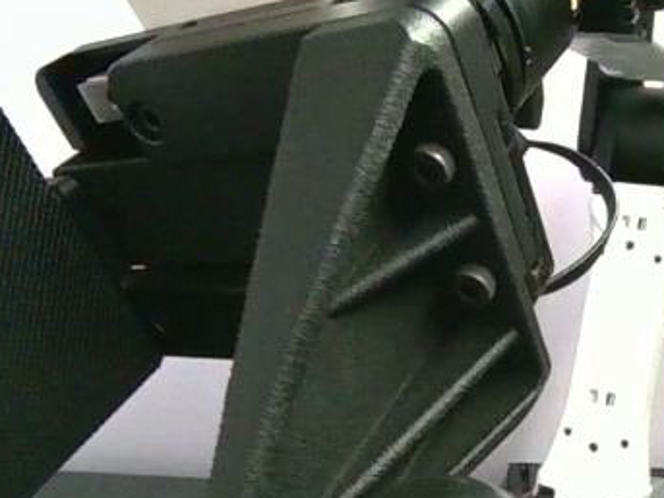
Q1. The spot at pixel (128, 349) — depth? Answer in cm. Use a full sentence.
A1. From the lens, the spot at pixel (128, 349) is about 19.1 cm away.

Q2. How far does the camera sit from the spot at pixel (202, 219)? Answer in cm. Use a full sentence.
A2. From the viewpoint of this photo, the spot at pixel (202, 219) is 17.2 cm away.

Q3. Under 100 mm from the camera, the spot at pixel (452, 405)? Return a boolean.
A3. false

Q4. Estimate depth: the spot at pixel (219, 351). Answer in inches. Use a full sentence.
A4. The spot at pixel (219, 351) sits 7.6 in from the camera.

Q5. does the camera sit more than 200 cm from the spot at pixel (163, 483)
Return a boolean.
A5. false

